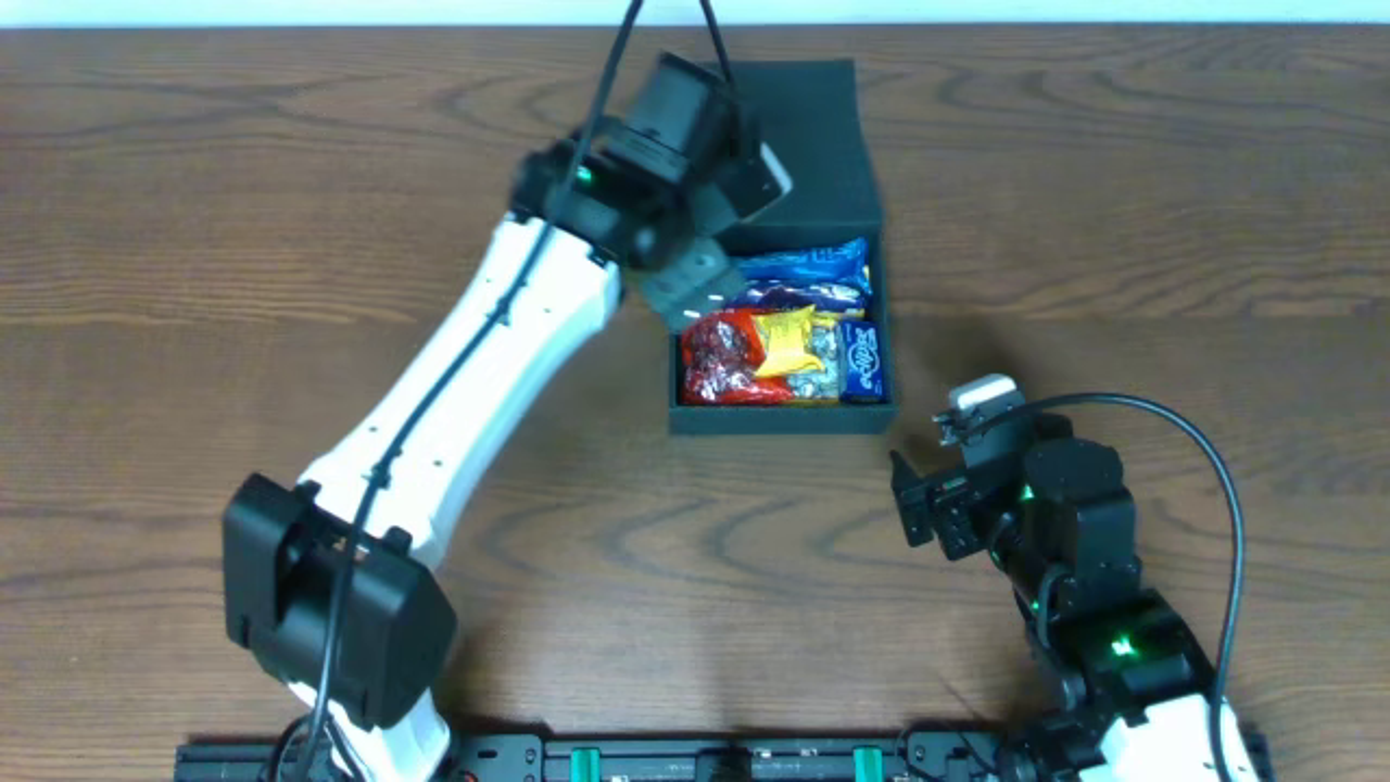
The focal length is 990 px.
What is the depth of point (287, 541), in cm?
47.3
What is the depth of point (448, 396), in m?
0.46
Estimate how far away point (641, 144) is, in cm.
56.8
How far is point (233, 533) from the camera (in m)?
0.43
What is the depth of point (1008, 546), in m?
0.67
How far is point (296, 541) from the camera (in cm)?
48.1
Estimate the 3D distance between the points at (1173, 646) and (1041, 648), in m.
0.07
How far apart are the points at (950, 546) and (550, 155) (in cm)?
41.4
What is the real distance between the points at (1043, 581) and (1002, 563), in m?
0.05
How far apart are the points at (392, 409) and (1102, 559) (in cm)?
41.6
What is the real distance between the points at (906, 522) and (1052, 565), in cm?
13.5
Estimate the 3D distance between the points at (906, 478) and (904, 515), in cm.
2.8
